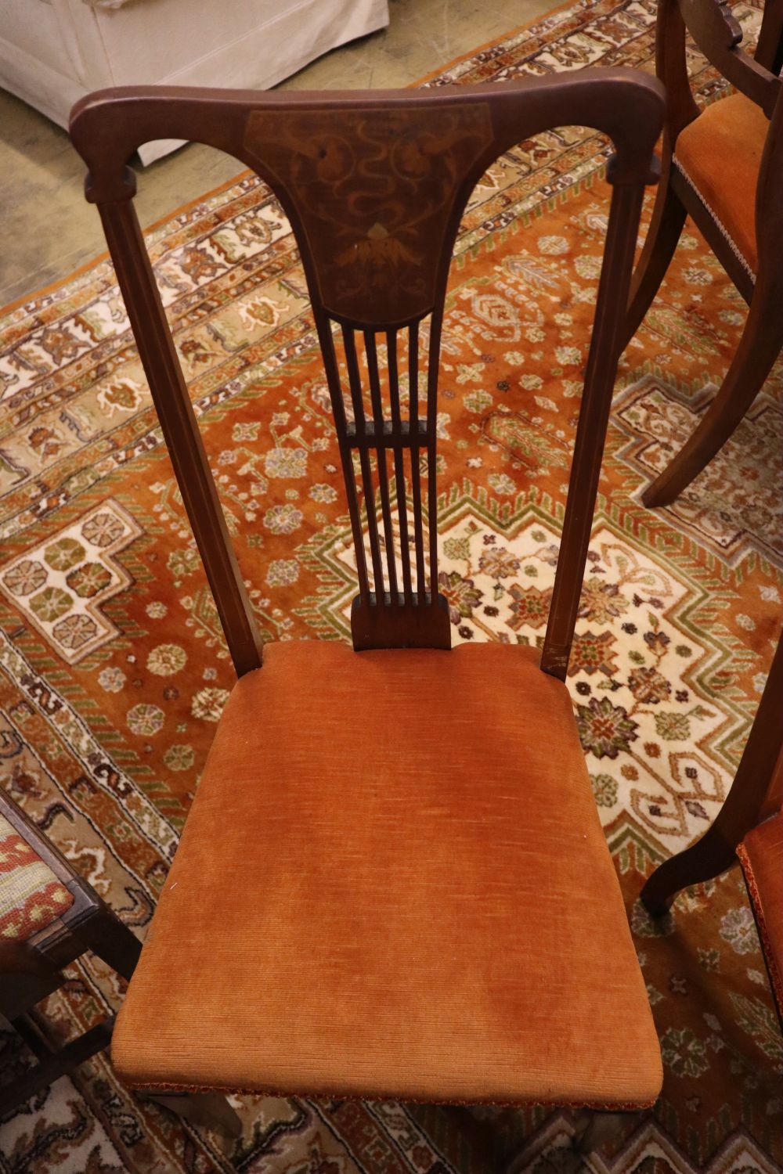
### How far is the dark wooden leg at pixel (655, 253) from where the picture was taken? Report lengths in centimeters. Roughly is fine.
215

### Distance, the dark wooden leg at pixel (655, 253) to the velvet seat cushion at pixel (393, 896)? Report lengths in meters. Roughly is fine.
1.28

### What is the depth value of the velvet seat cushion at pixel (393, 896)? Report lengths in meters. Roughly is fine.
1.28

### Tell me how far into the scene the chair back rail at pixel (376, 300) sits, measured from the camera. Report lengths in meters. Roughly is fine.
1.20

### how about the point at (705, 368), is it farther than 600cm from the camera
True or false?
false

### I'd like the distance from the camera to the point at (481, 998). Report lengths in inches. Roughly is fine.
48

